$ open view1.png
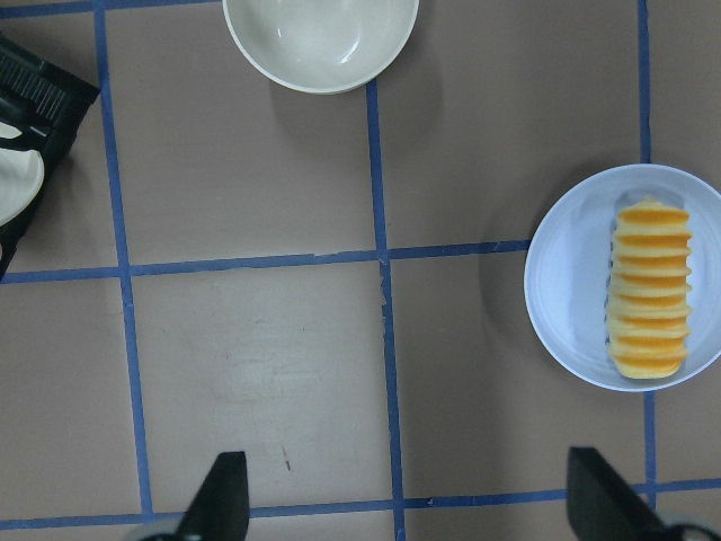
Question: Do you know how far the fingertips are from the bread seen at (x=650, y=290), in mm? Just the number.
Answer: 361

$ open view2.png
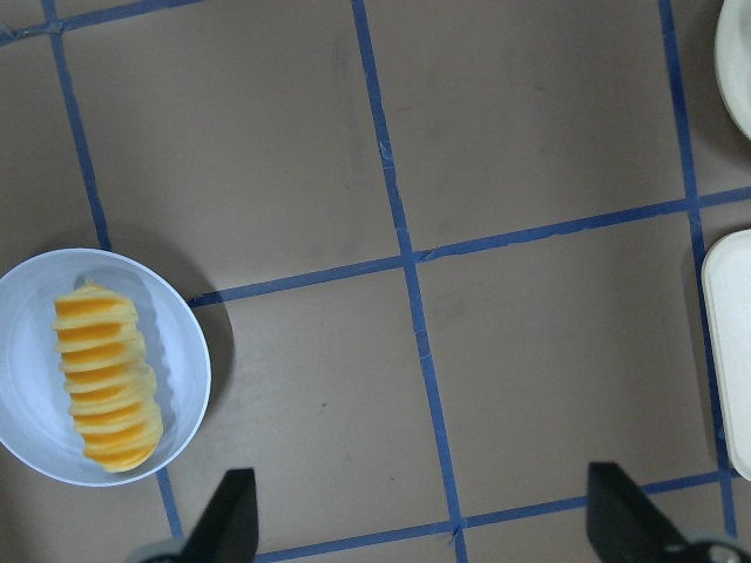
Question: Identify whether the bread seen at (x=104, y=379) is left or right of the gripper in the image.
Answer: left

